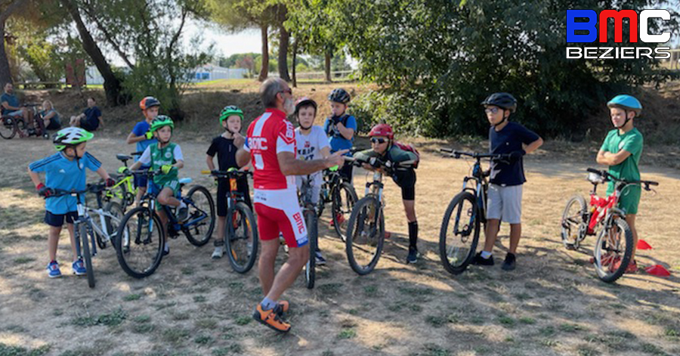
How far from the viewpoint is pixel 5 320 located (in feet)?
16.5

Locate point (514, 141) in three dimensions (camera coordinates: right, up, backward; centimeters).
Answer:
(186, 39, -598)

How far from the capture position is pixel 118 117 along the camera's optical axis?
24531 millimetres

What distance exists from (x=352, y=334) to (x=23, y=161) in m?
13.7

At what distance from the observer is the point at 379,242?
624 cm

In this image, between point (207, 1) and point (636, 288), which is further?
point (207, 1)

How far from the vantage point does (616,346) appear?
4.37m

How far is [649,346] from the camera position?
14.3 ft

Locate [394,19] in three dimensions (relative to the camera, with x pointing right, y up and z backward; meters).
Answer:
(1.60, 4.69, -16.59)

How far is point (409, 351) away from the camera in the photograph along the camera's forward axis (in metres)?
4.34

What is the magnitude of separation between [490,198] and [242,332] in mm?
3071

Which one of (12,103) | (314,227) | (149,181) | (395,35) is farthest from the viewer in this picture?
(12,103)

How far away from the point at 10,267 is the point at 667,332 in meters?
6.75

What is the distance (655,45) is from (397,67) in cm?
721

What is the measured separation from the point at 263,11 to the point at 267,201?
29.4m

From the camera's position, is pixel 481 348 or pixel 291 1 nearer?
pixel 481 348

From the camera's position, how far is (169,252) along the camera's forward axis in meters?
7.05

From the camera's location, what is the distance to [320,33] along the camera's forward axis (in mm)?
18406

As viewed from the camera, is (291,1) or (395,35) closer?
(395,35)

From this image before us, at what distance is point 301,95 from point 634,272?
19.1 metres

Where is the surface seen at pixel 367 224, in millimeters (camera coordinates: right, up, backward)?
(305, -509, -6203)

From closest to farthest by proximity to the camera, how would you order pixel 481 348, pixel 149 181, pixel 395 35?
pixel 481 348
pixel 149 181
pixel 395 35

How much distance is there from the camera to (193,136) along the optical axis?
20.4 meters
